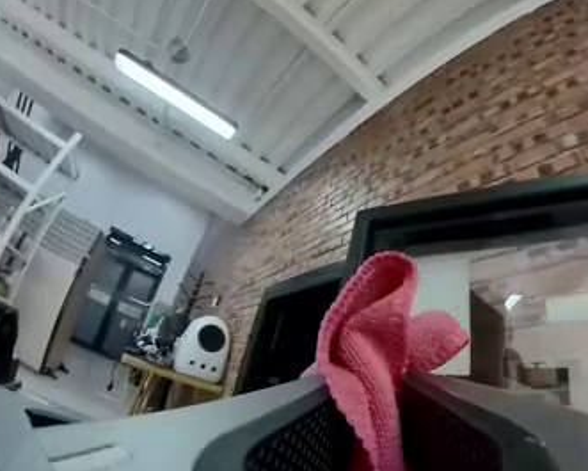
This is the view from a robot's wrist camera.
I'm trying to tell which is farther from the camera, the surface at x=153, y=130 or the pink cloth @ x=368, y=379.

The surface at x=153, y=130

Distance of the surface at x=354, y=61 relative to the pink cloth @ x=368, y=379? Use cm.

213.3 cm

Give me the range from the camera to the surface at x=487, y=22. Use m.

1.004 m

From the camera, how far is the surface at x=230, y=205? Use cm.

326.0 cm

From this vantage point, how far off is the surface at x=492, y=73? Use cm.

79.8 cm

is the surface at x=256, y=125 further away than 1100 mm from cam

Yes

